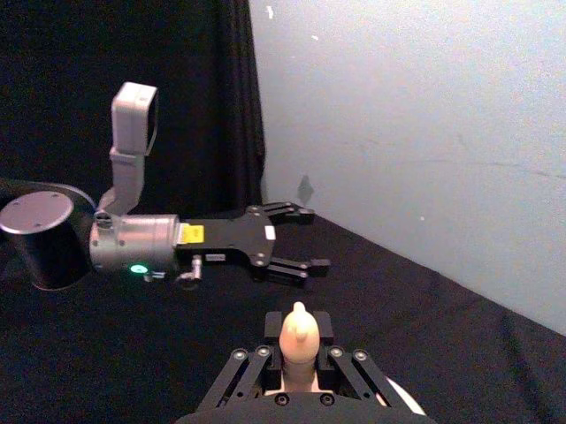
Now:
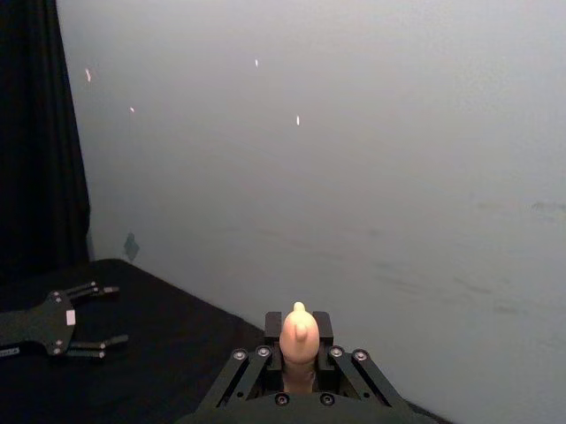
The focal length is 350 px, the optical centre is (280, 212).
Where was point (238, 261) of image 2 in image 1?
[438, 201]
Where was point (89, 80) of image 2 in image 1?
[270, 18]
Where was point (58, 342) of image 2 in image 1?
[260, 254]
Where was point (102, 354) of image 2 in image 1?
[303, 274]
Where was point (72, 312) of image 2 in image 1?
[270, 227]
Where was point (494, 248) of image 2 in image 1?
out of view
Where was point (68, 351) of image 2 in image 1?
[269, 265]
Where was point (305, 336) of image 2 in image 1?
moved
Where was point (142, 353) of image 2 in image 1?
[326, 291]
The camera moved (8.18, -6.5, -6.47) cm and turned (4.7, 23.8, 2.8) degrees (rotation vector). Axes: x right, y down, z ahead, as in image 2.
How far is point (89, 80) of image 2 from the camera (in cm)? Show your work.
In image 1: (270, 18)
Lens distortion: small
Corrected for the turn = (270, 18) rotated by (-4.7, -23.8, -2.8) degrees = (108, 40)
Disparity in y = 40 - 80 = -40 px
Pixels from centre = 40 - 212 = -172 px
Depth = (focal length · move down - pixels from centre · move ahead) / disparity = (350 · (-6.5) - (-172) · (-6.47)) / (-40) = (-2275 - 1112.84) / (-40) = -3387.84 / (-40) = 84.7 cm
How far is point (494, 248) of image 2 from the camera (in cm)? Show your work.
In image 1: out of view, so can't triangulate
Depth ≈ 37.4 cm
